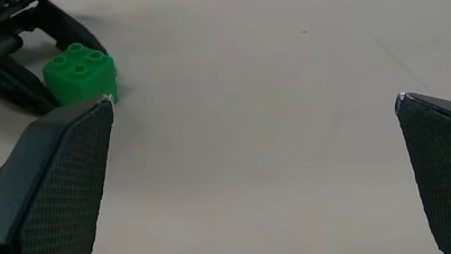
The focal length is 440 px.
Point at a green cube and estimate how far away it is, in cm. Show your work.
Pixel: (82, 73)
Edges: (44, 75), (116, 72)
Size in pixels = √((116 − 44)² + (75 − 72)²) = 72 px
Physical size ≈ 4.4 cm
Depth = focal length × physical size ÷ size in pixels = 440 × 4.4 ÷ 72 = 26.9 cm
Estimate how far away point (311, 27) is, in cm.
39.1
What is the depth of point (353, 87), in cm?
32.7
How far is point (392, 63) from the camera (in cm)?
35.4
